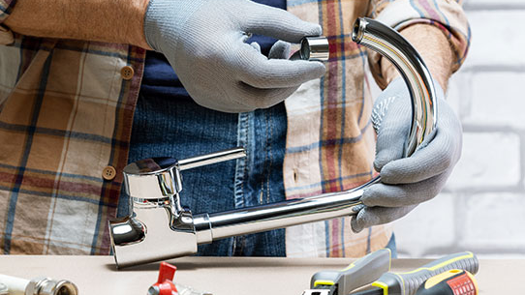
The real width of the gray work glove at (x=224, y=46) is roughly 12 cm.
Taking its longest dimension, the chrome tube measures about 31 cm.
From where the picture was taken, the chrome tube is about 127 cm away.
